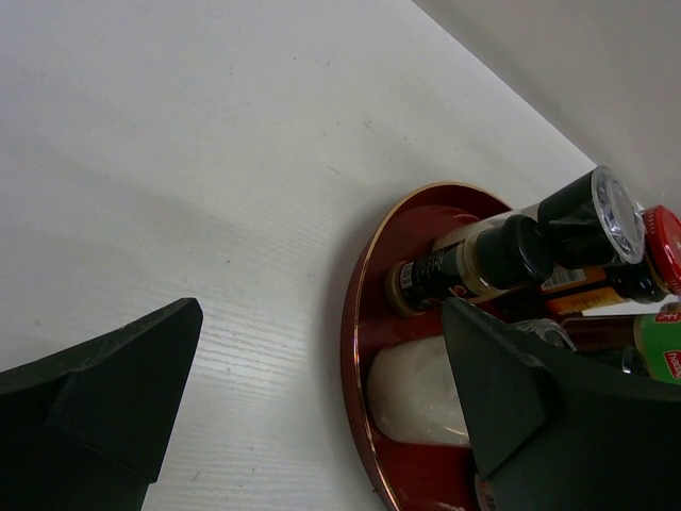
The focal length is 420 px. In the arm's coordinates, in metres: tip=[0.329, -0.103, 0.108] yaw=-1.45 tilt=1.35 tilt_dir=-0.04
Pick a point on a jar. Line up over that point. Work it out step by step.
Jar: pixel (502, 258)
Where the gripper would land: (219, 351)
Error right in the image ~ 0.112 m
Error up in the image ~ 0.046 m
Image right, in the arm's axes = (cos(yaw), sin(yaw)) = (cos(-1.45), sin(-1.45)) = (0.121, -0.993)
Image up, in the arm's axes = (-sin(yaw), cos(yaw)) = (0.993, 0.121)
Move = error right * image right + error up * image up = 0.112 * (0.121, -0.993) + 0.046 * (0.993, 0.121) = (0.059, -0.106) m
New position = tip + move = (0.329, -0.103) + (0.059, -0.106) = (0.388, -0.209) m
Distance to move = sqrt(0.059**2 + (-0.106)**2) = 0.121 m
Lined up already (within 0.02 m)? 0.121 >= 0.02, so no
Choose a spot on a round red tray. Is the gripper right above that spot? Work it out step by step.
Round red tray: pixel (415, 478)
Where the gripper would land: (219, 351)
Error right in the image ~ 0.138 m
Error up in the image ~ -0.066 m
Image right, in the arm's axes = (cos(yaw), sin(yaw)) = (cos(-1.45), sin(-1.45)) = (0.121, -0.993)
Image up, in the arm's axes = (-sin(yaw), cos(yaw)) = (0.993, 0.121)
Move = error right * image right + error up * image up = 0.138 * (0.121, -0.993) + (-0.066) * (0.993, 0.121) = (-0.049, -0.145) m
New position = tip + move = (0.329, -0.103) + (-0.049, -0.145) = (0.280, -0.248) m
Distance to move = sqrt((-0.049)**2 + (-0.145)**2) = 0.153 m
Lined up (within 0.02 m)? 0.153 >= 0.02, so no
